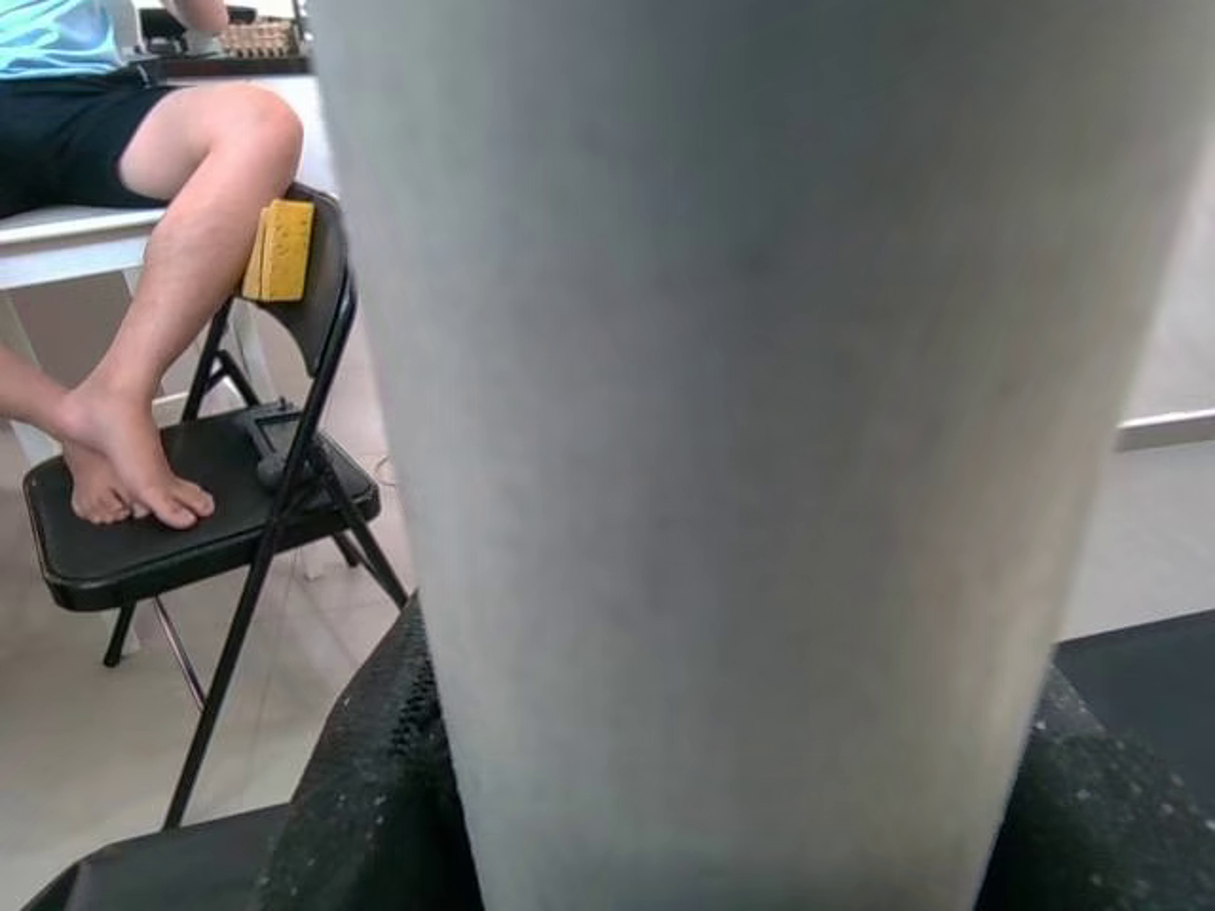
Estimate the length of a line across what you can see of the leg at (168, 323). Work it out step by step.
True span ≈ 47.8 cm
Edges: (128, 488), (226, 86)
Apparent span = √((226 − 128)² + (488 − 86)²) = 414 px
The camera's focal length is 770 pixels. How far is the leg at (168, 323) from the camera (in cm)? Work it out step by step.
Distance = focal length × true span / apparent span = 770 × 47.8 / 414 = 88.9 cm
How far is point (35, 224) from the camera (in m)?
0.864
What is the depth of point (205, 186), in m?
0.842
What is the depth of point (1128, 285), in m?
0.046
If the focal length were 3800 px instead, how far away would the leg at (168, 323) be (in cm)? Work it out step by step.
Distance = focal length × true span / apparent span = 3800 × 47.8 / 414 = 438.7 cm
